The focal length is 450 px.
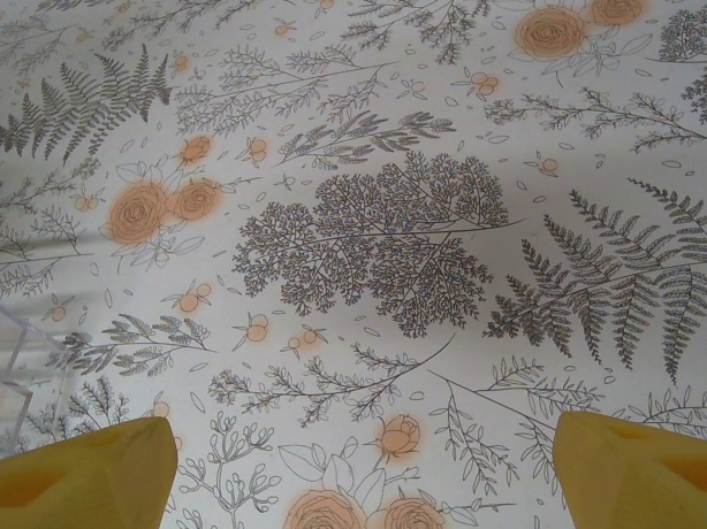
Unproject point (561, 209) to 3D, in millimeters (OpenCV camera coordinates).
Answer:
(108, -29, 232)

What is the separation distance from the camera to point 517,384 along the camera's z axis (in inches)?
8.21

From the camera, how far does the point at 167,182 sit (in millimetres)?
295

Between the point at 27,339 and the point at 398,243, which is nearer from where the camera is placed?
the point at 398,243

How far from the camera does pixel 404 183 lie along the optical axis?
25.7cm

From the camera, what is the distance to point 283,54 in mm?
312

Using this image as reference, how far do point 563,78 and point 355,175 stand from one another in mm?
134

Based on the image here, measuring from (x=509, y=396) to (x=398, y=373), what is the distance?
0.053 metres

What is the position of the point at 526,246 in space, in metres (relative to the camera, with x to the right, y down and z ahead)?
(0.089, -0.009, 0.229)

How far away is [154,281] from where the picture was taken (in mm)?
271

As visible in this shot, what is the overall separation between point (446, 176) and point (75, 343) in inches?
9.42

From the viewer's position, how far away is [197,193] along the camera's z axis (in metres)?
0.287

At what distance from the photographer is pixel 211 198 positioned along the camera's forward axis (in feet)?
0.929

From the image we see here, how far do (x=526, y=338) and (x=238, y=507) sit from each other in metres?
0.161

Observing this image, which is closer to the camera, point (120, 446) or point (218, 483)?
point (120, 446)

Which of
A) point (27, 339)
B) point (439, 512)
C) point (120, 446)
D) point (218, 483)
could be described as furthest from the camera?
point (27, 339)

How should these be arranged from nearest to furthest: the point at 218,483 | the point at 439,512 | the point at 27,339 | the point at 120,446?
the point at 120,446
the point at 439,512
the point at 218,483
the point at 27,339

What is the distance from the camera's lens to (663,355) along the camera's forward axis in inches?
7.84

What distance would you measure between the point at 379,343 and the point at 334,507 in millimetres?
79

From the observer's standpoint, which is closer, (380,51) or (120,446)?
(120,446)

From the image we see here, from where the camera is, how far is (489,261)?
0.757 feet

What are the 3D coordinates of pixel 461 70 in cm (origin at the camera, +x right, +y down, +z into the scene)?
(6.6, -11.9, 27.4)

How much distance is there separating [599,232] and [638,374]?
0.070m
